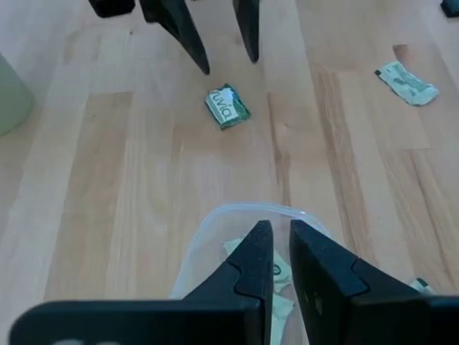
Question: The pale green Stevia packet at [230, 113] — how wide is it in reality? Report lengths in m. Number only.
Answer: 0.031

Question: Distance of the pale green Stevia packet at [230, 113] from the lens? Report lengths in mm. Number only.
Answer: 297

